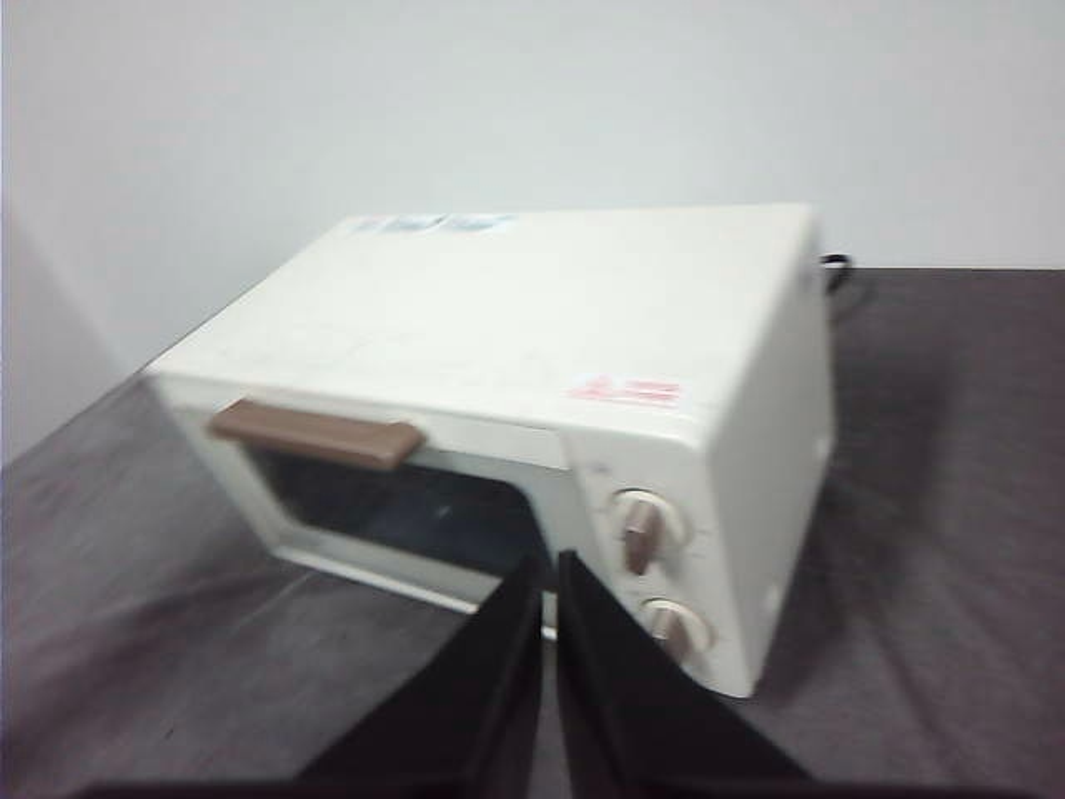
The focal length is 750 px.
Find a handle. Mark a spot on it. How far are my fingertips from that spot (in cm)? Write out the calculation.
Where the fingertips would meet: at (552, 577), depth: about 12.3 cm
Handle: at (371, 445), depth: about 36.5 cm
Forward = object depth - fingertip depth = 36.5 - 12.3 = 24.2 cm
Right of the fingertips: about -8.6 cm
Down from the fingertips: about -0.6 cm
Total distance = sqrt(forward^2 + right^2 + down^2) = sqrt(24.2^2 + (-8.6)^2 + (-0.6)^2) = 25.7 cm
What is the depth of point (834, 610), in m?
0.45
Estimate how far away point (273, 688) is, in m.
0.50
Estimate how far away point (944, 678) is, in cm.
39.9
